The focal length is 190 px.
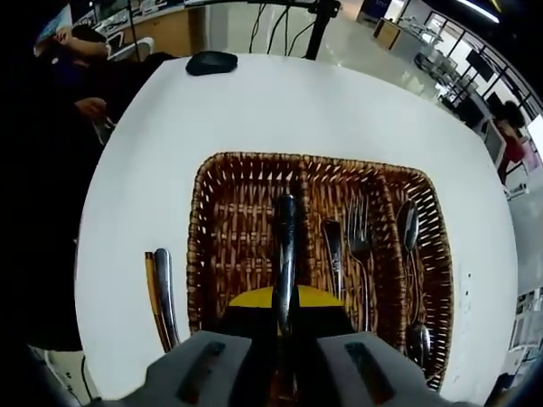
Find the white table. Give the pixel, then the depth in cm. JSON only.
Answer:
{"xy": [281, 109], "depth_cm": 25.5}

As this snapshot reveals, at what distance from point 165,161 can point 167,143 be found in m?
0.031

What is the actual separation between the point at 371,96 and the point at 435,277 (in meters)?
0.352

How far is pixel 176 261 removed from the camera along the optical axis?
0.546 ft

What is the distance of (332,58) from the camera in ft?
6.684

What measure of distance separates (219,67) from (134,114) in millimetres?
173

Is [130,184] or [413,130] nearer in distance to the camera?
[130,184]

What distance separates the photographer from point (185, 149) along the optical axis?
0.215 metres

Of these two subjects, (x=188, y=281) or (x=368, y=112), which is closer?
(x=188, y=281)

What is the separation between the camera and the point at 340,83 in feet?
1.012

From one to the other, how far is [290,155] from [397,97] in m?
0.401

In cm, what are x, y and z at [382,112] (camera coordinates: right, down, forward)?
(21.1, -17.7, 29.1)

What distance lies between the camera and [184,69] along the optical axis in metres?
0.290

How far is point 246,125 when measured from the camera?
237 mm

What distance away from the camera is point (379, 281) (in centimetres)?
15.9

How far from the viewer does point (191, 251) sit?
121 millimetres

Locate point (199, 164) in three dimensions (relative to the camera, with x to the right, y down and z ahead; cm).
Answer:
(-8.5, -4.5, 20.8)

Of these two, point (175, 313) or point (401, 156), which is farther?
point (401, 156)

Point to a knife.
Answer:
(285, 245)
